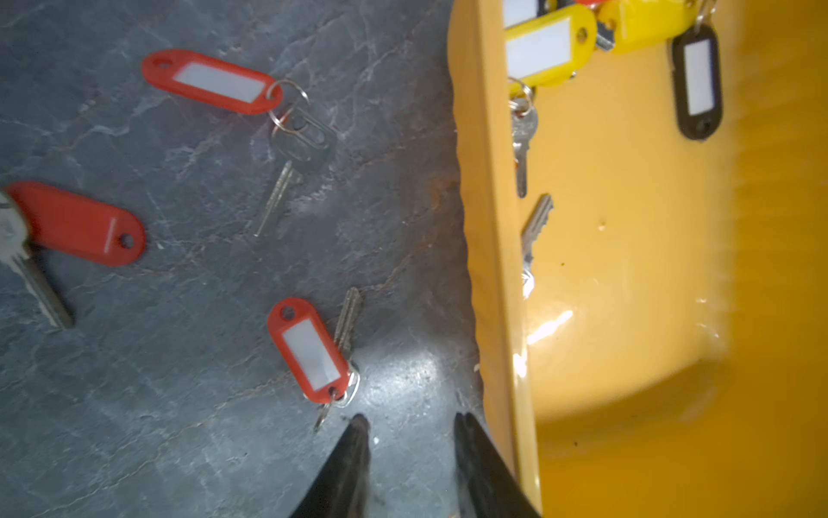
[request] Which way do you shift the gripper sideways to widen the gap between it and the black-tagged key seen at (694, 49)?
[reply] left
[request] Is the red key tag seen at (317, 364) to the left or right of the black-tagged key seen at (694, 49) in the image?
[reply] left
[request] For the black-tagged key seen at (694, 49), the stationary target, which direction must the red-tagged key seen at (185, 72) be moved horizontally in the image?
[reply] right
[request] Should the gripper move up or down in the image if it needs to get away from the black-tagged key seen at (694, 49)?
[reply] down
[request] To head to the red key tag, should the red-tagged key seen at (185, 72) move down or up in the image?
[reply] down
